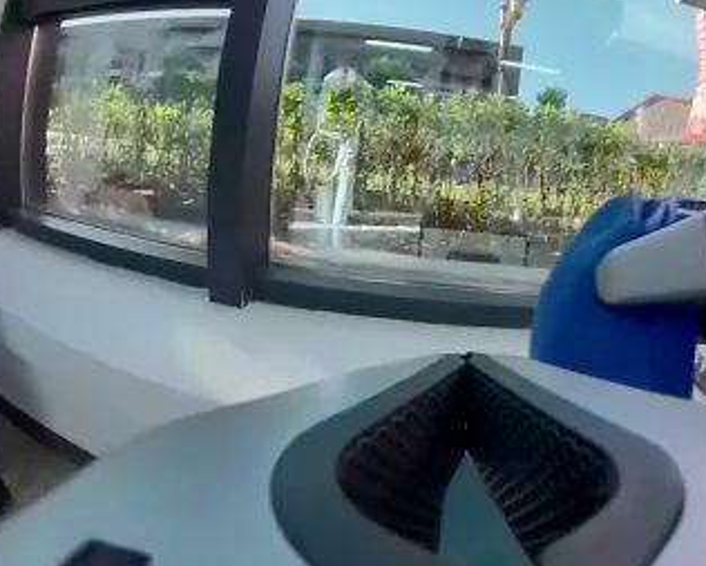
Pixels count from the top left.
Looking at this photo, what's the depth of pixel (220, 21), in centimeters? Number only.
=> 63.4
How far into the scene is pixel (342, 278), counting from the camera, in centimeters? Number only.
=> 76.5
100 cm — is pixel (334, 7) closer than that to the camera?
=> yes
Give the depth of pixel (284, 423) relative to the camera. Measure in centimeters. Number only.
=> 8.2
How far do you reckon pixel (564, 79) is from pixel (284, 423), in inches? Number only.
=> 30.8
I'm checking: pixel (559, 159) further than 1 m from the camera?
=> no
